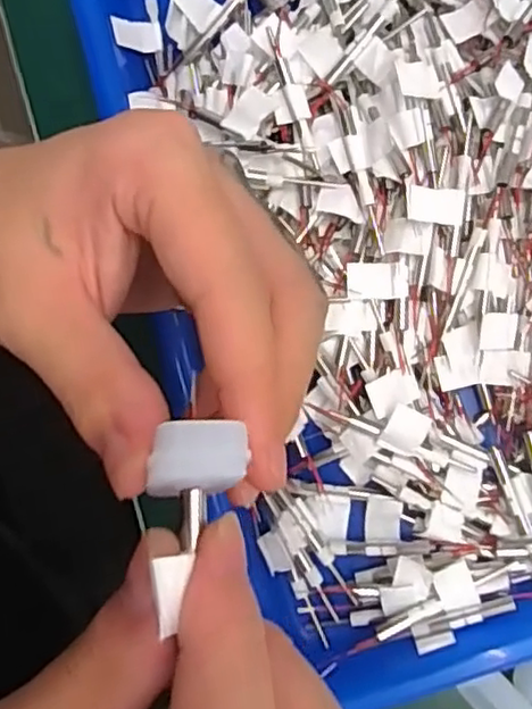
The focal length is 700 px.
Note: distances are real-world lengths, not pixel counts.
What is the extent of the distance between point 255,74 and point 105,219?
0.467 ft

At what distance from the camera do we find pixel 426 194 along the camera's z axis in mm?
250

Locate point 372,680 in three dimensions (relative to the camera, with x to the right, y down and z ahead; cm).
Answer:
(4.0, 11.3, 26.3)

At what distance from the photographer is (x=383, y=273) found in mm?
265

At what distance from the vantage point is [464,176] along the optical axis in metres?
0.251

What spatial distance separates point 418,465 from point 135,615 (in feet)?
0.486

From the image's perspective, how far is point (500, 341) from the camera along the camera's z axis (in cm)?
25.8

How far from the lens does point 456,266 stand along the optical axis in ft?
0.830

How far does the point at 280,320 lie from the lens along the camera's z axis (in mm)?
166

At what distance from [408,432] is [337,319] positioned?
50 millimetres

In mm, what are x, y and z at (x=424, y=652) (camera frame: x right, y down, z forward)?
(59, 105, 262)

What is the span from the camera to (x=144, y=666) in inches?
5.71

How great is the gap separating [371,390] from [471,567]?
8.0cm

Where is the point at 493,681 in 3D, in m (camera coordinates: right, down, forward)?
(0.087, 0.119, 0.268)

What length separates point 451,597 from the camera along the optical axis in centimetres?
26.7

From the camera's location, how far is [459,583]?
0.268m
